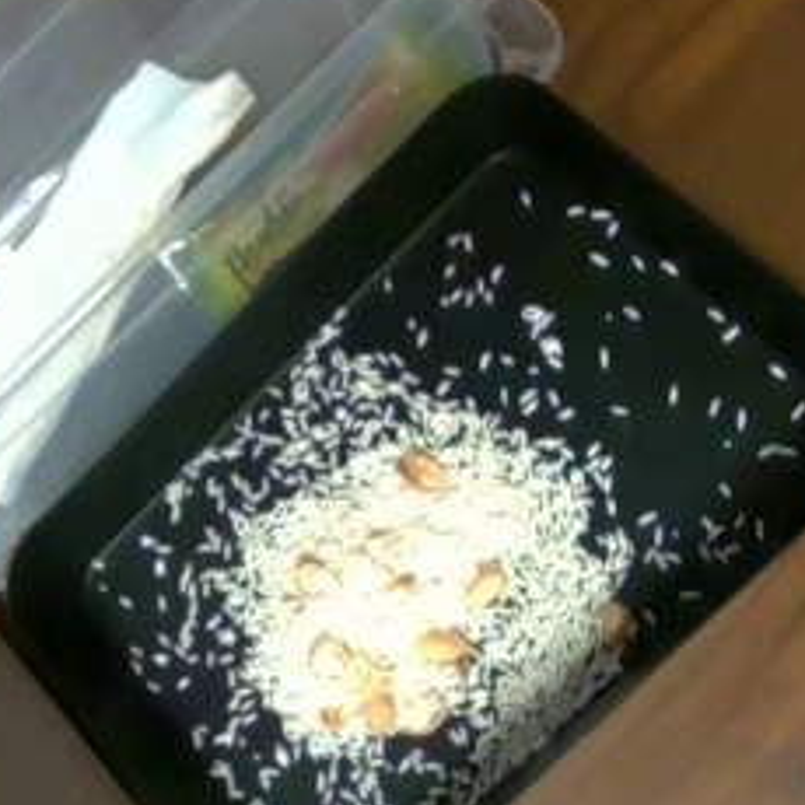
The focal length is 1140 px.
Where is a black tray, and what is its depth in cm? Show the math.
Location: (502, 162)
Endpoints: (139, 804), (713, 229)
Size in the image = √((713 - 139)² + (804 - 229)²) = 812 px
Real size ≈ 28.7 cm
Distance = focal length × real size / size in the image = 1140 × 28.7 / 812 = 40.3 cm
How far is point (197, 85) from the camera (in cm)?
46.0
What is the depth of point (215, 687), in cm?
42.8
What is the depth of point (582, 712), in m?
0.379
